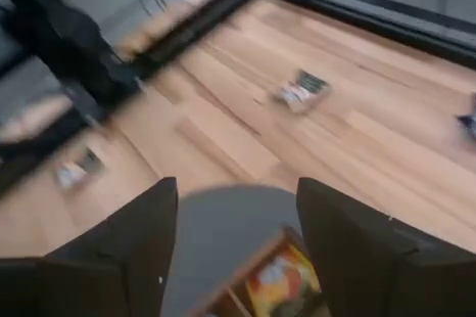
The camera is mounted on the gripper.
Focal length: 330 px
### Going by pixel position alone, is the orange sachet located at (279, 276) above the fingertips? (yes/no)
No

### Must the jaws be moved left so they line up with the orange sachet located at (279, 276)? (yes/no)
No

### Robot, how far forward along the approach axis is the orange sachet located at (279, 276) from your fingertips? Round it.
0.14 m

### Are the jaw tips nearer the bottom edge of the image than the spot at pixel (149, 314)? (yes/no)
No

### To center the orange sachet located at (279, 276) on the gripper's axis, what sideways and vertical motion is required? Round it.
Right: 0.05 m; down: 0.17 m

